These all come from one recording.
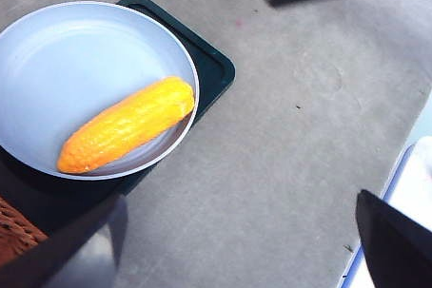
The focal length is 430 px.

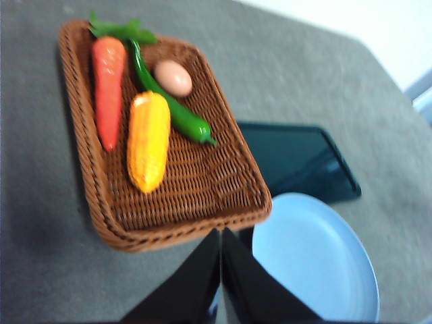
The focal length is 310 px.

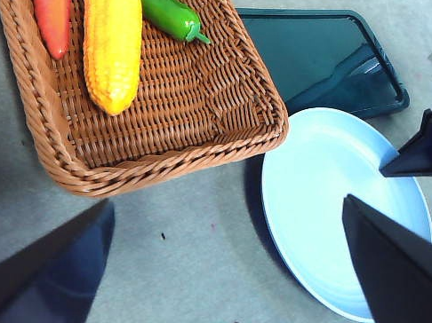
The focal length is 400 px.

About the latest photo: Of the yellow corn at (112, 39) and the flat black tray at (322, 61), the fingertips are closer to the yellow corn.
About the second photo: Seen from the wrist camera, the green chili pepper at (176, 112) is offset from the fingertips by 5.9 cm to the left.
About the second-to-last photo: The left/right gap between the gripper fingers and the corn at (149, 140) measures 7.8 cm to the left.
